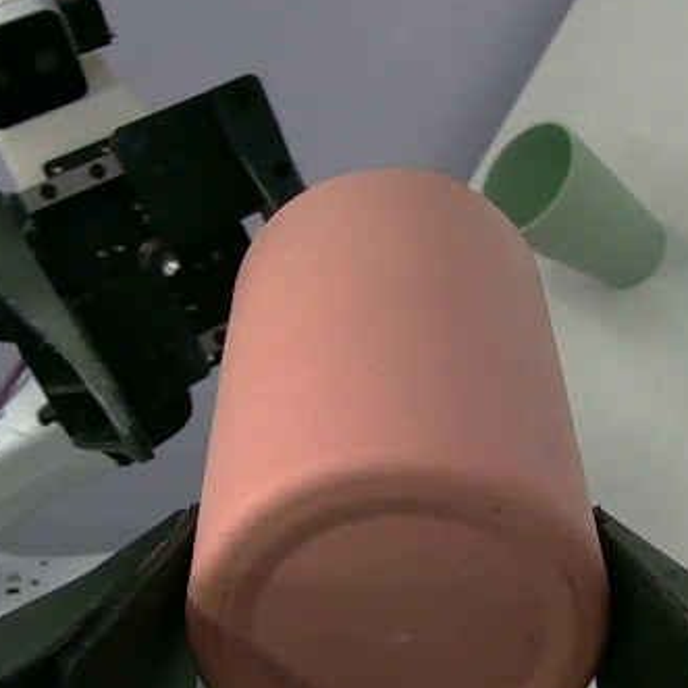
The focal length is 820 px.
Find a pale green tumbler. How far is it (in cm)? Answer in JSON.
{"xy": [572, 208], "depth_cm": 53.7}
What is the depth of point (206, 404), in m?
0.87
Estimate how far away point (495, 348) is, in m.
0.12
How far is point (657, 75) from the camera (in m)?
0.68
